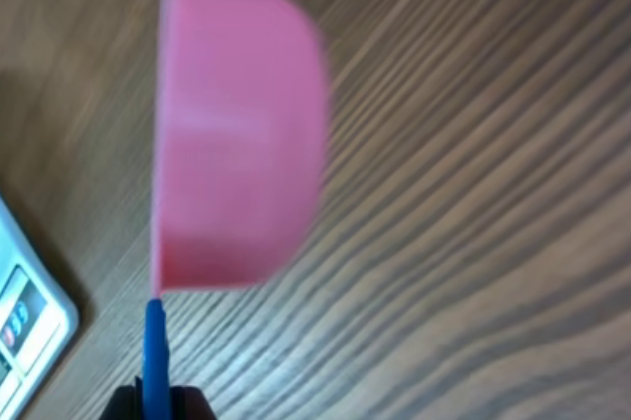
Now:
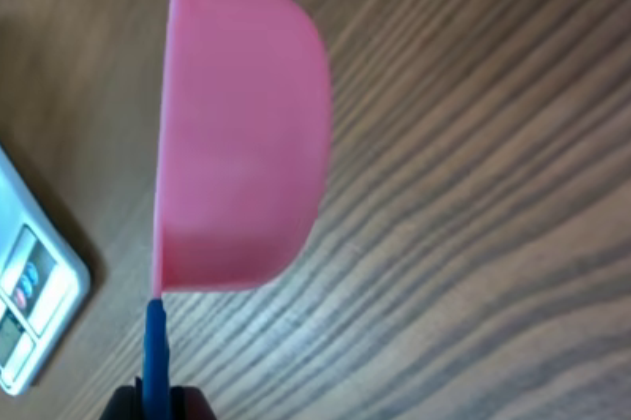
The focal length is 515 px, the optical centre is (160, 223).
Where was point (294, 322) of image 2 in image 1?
[273, 362]
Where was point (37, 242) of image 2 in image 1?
[28, 282]
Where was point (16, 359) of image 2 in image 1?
[1, 397]
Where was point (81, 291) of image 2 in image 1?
[70, 329]
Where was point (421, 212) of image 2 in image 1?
[386, 262]
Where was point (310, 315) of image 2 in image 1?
[287, 355]
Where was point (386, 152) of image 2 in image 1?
[355, 207]
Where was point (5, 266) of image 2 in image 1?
out of view
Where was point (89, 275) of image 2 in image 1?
[78, 314]
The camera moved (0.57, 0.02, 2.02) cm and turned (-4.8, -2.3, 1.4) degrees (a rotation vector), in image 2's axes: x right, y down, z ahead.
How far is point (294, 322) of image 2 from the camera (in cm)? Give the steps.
Same point in image 1: (273, 362)
Lens distortion: small
Corrected for the turn = (273, 362) rotated by (4.8, 2.3, -1.4) degrees = (295, 315)
Shift in y = 315 - 322 = -7 px, too small to triangulate
Depth by eye ~ 24.0 cm
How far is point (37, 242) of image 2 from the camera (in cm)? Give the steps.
Same point in image 1: (28, 282)
Lens distortion: small
Corrected for the turn = (28, 282) rotated by (4.8, 2.3, -1.4) degrees = (52, 241)
Shift in x = 52 - 37 = 15 px
Pixels from centre = 52 - 160 = -108 px
Depth = (focal length * move right - pixels from centre * move ahead) / shift = (515 * 0.57 - (-108) * 2.02) / 15 = (293.55 - (-218.16)) / 15 = 511.71 / 15 = 34.1 cm
